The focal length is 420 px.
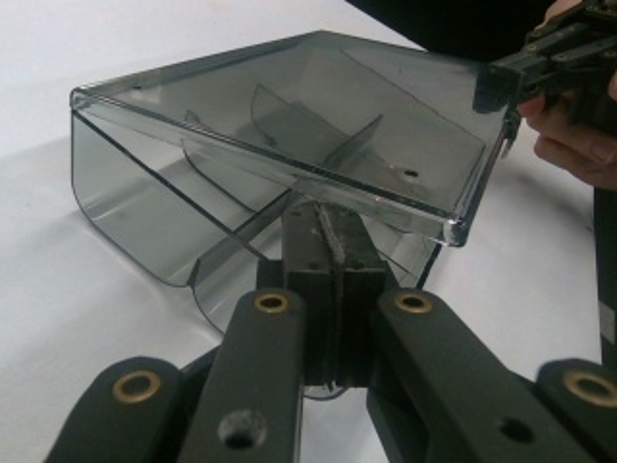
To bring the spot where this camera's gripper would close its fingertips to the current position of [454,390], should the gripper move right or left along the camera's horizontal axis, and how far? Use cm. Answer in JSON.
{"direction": "right", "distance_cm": 1.8}

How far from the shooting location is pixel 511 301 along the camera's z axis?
0.758 ft

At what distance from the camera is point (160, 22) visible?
0.962 ft

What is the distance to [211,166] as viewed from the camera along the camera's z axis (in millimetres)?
202

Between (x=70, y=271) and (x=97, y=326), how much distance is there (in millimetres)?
24

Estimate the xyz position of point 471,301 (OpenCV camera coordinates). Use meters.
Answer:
(0.081, 0.035, 0.217)

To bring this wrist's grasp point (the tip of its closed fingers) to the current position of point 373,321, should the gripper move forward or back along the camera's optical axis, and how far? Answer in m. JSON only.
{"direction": "back", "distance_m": 0.037}

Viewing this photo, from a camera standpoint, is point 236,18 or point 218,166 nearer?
point 218,166

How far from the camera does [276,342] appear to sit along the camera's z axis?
0.064 m

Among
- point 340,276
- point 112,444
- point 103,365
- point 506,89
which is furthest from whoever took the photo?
point 506,89

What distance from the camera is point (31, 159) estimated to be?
0.530 ft

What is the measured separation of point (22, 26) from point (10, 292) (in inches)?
7.14

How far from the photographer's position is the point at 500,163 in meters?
0.363

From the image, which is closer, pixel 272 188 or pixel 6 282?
pixel 6 282

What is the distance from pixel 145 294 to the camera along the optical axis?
143 mm

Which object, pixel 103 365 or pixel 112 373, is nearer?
pixel 112 373

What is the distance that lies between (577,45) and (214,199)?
23.6 cm

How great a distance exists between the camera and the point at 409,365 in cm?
6.2

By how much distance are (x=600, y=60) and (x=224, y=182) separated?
0.704 ft

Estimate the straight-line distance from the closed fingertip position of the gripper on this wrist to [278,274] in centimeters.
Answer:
2.3

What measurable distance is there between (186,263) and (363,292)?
7.9cm

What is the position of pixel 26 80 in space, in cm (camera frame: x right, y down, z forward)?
(-13.9, -7.5, 19.3)

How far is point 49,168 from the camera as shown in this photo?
0.162 m

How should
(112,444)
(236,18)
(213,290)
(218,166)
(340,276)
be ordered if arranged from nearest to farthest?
(112,444)
(340,276)
(213,290)
(218,166)
(236,18)

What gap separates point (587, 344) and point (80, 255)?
0.250 meters

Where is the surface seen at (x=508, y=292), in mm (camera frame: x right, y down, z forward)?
(107, 33, 235)

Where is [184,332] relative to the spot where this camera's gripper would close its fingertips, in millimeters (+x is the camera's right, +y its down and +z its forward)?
(-43, 28, 26)
